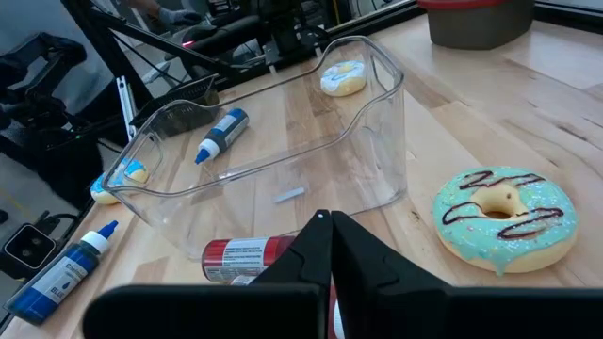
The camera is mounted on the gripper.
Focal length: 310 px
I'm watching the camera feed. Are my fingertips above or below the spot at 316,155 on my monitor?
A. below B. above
A

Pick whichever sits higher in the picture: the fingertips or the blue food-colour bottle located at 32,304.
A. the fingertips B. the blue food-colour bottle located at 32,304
A

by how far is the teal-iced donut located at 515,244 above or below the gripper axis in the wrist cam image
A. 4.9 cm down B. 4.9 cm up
A

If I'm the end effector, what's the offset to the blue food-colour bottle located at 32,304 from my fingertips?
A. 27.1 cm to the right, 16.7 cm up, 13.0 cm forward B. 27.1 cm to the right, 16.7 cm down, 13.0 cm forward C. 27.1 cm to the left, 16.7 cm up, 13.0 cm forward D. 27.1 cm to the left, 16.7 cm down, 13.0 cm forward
D

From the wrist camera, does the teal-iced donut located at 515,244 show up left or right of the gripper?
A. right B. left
A

